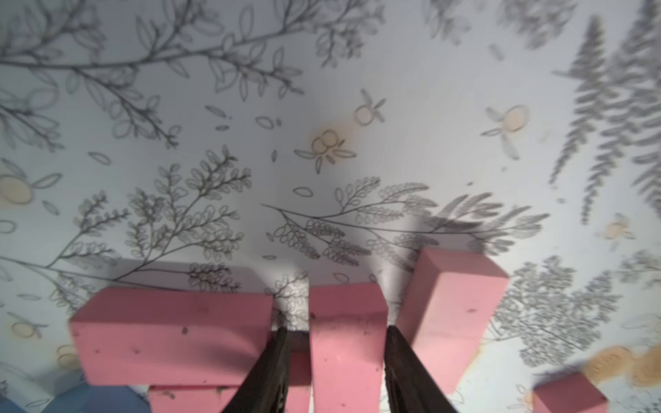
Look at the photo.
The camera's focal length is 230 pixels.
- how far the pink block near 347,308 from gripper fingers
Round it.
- 2 centimeters
